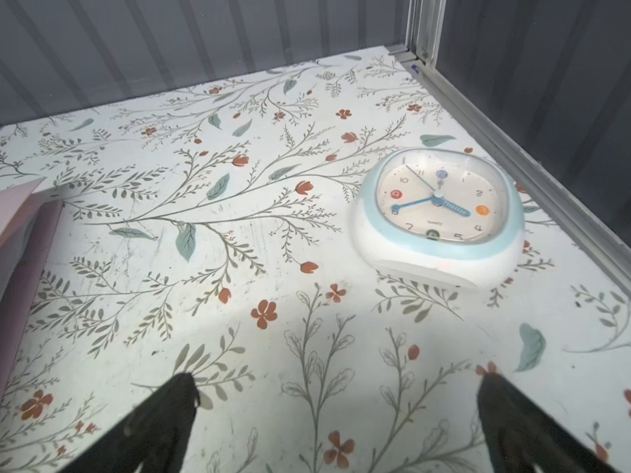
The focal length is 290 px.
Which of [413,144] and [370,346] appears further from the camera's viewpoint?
[413,144]

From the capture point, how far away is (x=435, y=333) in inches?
6.41

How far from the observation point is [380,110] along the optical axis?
299 millimetres

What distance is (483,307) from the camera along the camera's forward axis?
0.547 ft

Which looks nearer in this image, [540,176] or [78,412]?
[78,412]

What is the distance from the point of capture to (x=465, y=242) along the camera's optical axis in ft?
0.498

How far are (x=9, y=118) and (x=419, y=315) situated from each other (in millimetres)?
555

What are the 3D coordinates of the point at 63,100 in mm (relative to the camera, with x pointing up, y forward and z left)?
(172, 409, 332)

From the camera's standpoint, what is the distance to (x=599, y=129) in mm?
217

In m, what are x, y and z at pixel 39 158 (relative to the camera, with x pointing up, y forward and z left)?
(0.077, 0.323, 0.283)

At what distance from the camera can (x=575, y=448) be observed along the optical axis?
0.062 meters

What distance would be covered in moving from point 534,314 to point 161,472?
0.603ft

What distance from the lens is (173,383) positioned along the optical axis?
0.092 m

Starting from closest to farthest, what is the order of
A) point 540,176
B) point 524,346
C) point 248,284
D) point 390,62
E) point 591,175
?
point 524,346 → point 248,284 → point 591,175 → point 540,176 → point 390,62

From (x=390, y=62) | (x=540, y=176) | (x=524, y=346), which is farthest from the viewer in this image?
(x=390, y=62)

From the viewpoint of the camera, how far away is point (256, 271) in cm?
20.5

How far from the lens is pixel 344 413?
0.148 m

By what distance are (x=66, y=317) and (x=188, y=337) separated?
88 millimetres

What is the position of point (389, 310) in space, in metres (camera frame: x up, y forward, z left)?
(-0.041, 0.175, -0.045)

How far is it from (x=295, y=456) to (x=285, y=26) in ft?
1.452

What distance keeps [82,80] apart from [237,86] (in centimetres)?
20.7

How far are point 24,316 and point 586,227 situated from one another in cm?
42.2

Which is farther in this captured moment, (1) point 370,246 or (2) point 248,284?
(2) point 248,284
